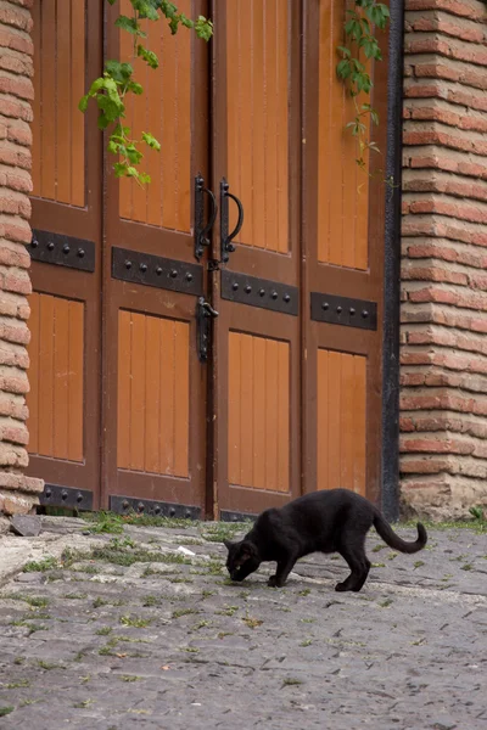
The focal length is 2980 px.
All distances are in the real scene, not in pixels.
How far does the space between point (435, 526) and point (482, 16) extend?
3500 millimetres

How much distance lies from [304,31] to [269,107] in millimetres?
585

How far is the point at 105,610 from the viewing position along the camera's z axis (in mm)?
11986

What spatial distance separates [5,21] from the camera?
15.3 meters

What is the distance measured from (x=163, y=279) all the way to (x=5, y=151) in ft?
6.71

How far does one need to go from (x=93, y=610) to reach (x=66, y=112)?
5.00 m

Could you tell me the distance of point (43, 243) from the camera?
634 inches

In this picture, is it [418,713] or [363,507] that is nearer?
[418,713]

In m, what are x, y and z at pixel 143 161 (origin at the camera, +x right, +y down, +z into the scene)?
(-0.57, -1.16, 16.97)

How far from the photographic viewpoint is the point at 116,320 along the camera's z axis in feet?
54.6

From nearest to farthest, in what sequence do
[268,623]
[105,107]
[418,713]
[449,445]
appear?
[418,713] < [268,623] < [105,107] < [449,445]

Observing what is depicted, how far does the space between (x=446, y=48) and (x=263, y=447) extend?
284 cm

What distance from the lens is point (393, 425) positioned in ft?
61.2

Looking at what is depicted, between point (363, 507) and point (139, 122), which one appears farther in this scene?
point (139, 122)

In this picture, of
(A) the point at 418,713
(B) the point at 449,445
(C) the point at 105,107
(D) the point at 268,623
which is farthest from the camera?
(B) the point at 449,445

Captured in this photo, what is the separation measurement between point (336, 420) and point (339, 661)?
7.32 metres

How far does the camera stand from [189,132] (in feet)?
57.0

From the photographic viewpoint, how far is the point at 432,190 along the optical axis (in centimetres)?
1845

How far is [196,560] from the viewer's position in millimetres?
13957

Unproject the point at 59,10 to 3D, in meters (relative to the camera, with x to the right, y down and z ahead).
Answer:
(-1.01, -1.95, 16.31)

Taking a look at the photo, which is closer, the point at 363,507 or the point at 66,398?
the point at 363,507

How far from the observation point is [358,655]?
36.9 ft

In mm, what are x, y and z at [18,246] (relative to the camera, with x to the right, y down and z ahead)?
(-1161, -614, 15382)
